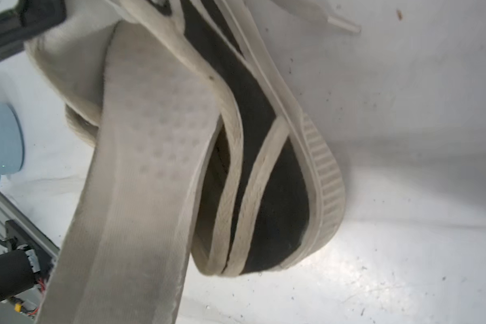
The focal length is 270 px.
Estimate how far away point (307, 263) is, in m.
0.182
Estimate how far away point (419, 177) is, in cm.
14.0
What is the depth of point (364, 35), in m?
0.143
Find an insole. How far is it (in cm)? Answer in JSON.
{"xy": [118, 275], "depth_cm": 11.9}
